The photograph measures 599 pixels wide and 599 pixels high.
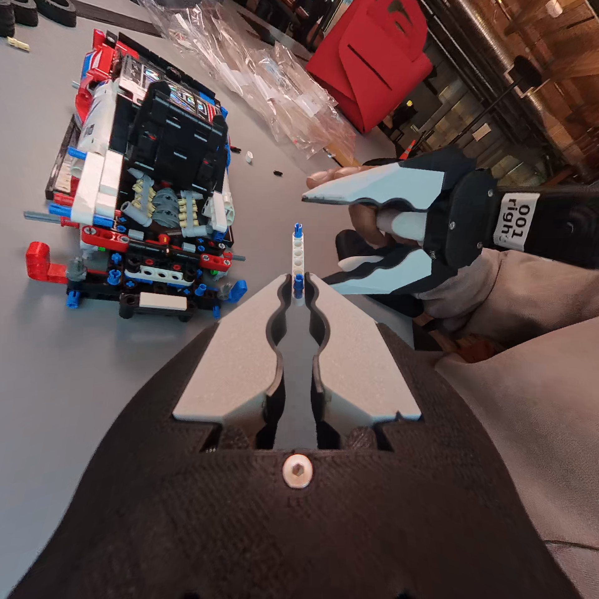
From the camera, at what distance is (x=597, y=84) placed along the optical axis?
12.550 feet

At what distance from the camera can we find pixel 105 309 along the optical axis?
0.492ft

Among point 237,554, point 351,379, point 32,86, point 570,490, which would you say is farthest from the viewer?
point 32,86

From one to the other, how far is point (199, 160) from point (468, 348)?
281.3cm

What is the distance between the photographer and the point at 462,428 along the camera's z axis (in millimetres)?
62

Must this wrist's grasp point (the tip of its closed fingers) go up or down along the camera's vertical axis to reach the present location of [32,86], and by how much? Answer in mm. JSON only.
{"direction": "up", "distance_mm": 158}

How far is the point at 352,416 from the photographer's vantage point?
0.217 ft

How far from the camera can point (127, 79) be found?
0.539ft

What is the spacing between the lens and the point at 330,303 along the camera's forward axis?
10.7 cm

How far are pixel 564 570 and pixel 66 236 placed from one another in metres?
0.373

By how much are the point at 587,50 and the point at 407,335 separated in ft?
20.935

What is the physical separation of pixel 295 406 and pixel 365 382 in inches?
5.30

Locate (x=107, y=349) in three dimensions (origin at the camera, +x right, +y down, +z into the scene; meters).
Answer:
(-0.107, 0.028, 0.140)

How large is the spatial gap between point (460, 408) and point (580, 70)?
21.753ft

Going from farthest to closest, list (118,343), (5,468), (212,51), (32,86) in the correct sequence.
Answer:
(212,51) > (32,86) > (118,343) > (5,468)

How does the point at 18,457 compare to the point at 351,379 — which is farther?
the point at 18,457

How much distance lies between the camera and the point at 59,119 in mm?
202

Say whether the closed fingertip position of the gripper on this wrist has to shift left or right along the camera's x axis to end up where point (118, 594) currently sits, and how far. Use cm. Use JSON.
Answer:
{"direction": "left", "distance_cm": 2.7}

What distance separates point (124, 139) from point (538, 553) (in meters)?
0.244

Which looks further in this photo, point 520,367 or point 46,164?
point 520,367

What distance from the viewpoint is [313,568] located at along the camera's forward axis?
0.128 ft

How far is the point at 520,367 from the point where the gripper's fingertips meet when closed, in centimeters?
24.4

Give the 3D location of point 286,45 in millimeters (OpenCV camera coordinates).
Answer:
(-50, -965, 956)

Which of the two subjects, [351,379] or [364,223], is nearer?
[351,379]

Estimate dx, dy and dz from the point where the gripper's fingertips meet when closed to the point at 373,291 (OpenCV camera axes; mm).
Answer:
(55, 8, 34)

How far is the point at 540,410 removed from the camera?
0.689ft

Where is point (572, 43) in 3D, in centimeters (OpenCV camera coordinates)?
(410.2, -383.5, 377.0)
